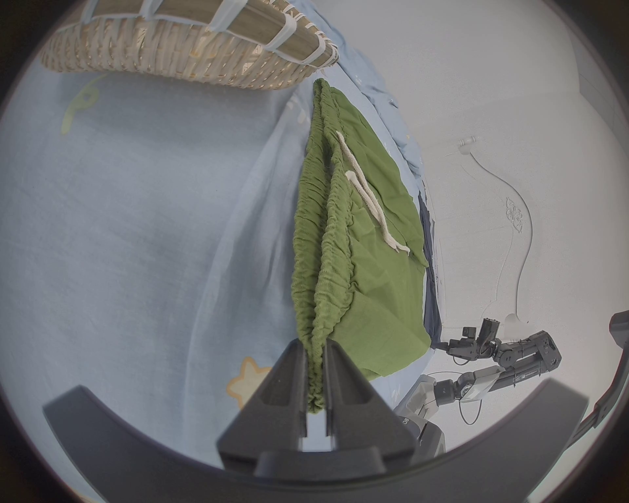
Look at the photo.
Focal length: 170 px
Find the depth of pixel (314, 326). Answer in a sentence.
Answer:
Seen from the camera, pixel (314, 326) lies at a depth of 3.3 in.
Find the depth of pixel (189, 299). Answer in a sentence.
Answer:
Seen from the camera, pixel (189, 299) lies at a depth of 2.9 in.
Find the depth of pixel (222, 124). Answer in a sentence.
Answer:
Seen from the camera, pixel (222, 124) lies at a depth of 3.8 in.
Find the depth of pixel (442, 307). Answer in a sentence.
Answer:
Seen from the camera, pixel (442, 307) lies at a depth of 31.1 in.
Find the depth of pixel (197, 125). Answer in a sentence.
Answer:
Seen from the camera, pixel (197, 125) lies at a depth of 3.2 in.
